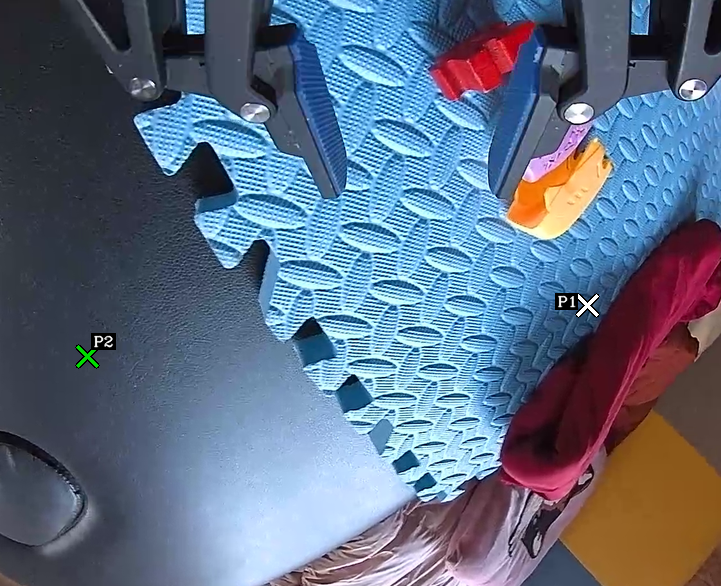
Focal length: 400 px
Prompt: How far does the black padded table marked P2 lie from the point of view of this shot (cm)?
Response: 16.1cm

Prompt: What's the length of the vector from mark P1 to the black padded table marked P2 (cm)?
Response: 33.7cm

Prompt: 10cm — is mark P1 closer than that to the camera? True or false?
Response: False

